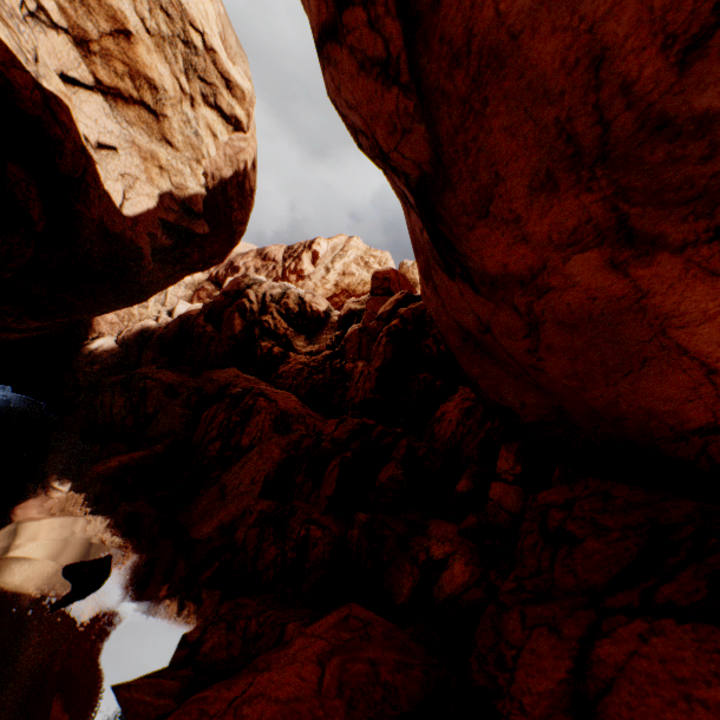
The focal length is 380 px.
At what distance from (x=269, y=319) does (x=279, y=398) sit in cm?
1394

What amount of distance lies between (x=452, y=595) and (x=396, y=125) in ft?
34.2

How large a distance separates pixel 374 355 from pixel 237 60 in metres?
18.3

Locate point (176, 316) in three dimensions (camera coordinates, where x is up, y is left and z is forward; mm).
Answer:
(4548, 19508, 39775)

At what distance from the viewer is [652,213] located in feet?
16.6

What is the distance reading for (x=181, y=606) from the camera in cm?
1253

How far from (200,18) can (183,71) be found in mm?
2238

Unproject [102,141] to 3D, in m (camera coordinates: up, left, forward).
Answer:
(8.64, 10.20, 14.81)

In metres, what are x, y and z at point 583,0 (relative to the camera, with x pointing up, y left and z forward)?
(3.47, -2.16, 3.71)

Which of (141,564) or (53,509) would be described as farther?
(53,509)

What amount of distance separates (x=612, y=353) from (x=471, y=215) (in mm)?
3571

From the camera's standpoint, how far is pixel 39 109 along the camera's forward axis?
10.0 m

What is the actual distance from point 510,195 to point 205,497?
19755 mm

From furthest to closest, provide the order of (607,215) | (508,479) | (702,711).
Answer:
(508,479) → (607,215) → (702,711)

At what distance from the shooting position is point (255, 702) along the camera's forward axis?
7.68 meters

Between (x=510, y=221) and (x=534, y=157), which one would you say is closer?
(x=534, y=157)

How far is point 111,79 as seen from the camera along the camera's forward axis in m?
14.7

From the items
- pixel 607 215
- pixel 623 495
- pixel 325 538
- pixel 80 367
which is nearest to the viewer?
pixel 607 215

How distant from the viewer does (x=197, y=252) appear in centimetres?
2220

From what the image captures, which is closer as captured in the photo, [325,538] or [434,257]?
[434,257]

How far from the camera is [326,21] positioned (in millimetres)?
5636

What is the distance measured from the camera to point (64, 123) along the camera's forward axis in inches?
431

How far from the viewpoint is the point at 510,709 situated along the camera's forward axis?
17.3 ft
